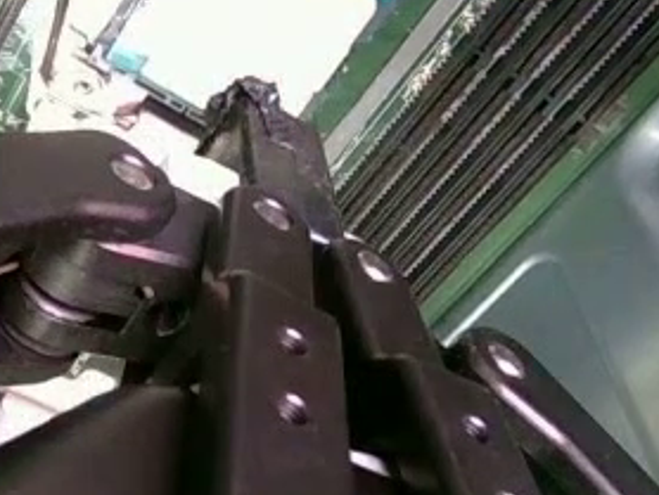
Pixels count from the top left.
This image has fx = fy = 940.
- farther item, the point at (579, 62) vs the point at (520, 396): point at (579, 62)
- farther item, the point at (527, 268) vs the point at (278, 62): point at (527, 268)
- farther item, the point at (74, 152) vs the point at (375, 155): point at (375, 155)
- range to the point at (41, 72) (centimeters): 20.8
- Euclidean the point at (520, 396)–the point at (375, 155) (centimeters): 11.7
